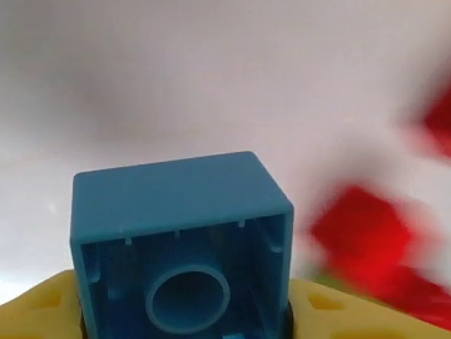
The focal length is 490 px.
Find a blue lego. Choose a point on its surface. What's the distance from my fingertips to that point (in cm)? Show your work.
Where the fingertips would meet: at (191, 304), depth ≈ 9.4 cm
Blue lego: at (181, 244), depth ≈ 7.8 cm
Forward = object depth − fingertip depth = 7.8 − 9.4 = -1.6 cm
Right of the fingertips ≈ -0.2 cm
Down from the fingertips ≈ -1.6 cm
Straight-line distance = √(forward² + right² + down²) = √((-1.6)² + (-0.2)² + (-1.6)²) = 2.3 cm
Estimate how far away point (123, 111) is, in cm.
15.8
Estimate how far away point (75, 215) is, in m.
0.072
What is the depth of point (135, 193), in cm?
7.8
